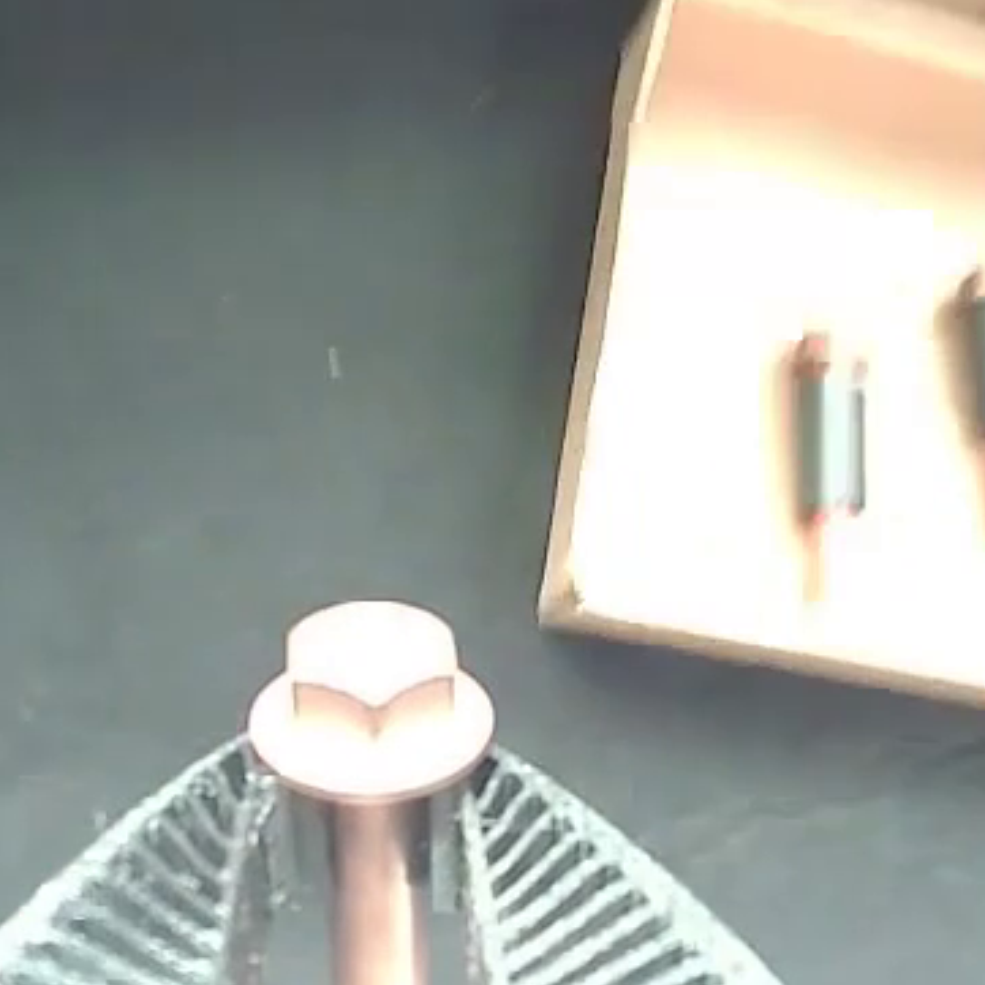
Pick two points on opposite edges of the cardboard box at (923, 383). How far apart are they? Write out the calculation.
True size ≈ 14.9 cm
Opposite edges: (878, 684), (979, 20)
Size in the image = √((979 − 878)² + (684 − 20)²) = 672 px
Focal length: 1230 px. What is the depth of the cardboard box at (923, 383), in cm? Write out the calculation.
Depth = focal length × true size / size in the image = 1230 × 14.9 / 672 = 27.3 cm
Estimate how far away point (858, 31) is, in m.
0.263
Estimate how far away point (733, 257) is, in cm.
29.7
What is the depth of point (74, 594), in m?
0.262
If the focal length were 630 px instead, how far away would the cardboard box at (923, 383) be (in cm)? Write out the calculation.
Depth = focal length × true size / size in the image = 630 × 14.9 / 672 = 14.0 cm
